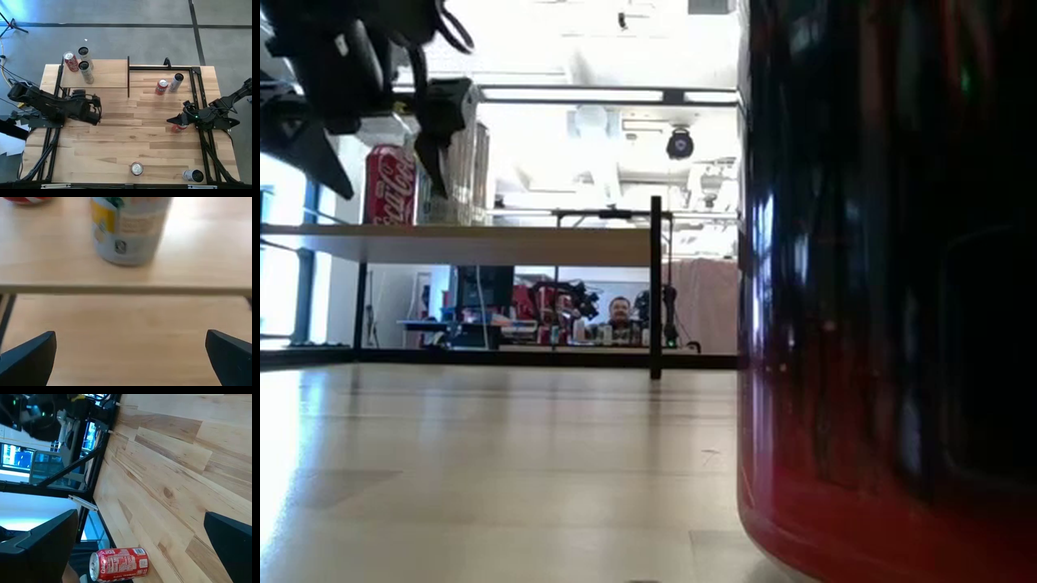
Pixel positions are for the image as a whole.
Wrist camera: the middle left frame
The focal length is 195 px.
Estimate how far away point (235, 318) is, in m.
0.308
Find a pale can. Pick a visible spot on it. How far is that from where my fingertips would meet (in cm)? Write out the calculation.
Where the fingertips would meet: pixel (131, 341), depth ~ 11.0 cm
Pale can: pixel (126, 227), depth ~ 12.4 cm
Forward = object depth - fingertip depth = 12.4 - 11.0 = 1.4 cm
Right of the fingertips ~ -0.2 cm
Down from the fingertips ~ -7.0 cm
Total distance = sqrt(forward**2 + right**2 + down**2) = sqrt(1.4**2 + (-0.2)**2 + (-7.0)**2) = 7.1 cm
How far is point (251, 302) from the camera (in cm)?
32.6
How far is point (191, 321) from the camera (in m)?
0.302
